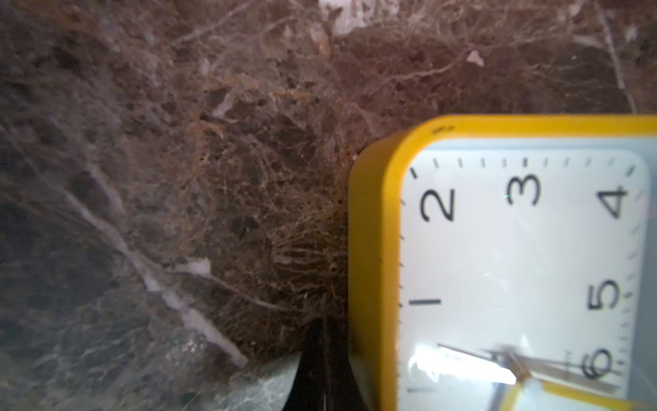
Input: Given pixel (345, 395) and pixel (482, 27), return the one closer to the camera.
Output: pixel (345, 395)
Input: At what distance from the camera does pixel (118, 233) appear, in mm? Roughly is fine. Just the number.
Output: 78
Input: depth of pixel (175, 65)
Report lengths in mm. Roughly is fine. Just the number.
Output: 77
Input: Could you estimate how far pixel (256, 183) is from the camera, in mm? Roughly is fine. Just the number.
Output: 87
